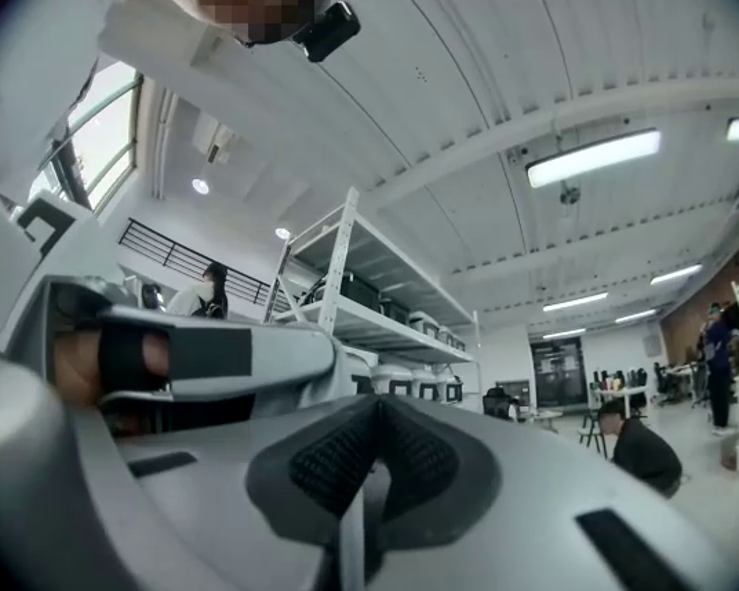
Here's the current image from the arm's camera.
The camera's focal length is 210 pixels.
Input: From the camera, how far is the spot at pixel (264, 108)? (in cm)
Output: 115.2 centimetres from the camera.
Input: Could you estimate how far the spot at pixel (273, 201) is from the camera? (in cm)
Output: Depth: 418.2 centimetres.
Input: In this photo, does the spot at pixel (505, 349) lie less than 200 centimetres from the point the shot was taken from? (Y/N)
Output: N
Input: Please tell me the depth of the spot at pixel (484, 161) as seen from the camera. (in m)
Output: Approximately 1.467 metres.
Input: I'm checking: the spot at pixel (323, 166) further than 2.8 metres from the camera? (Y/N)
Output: N
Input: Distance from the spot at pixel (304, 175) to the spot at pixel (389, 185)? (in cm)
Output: Roughly 78.4 centimetres.
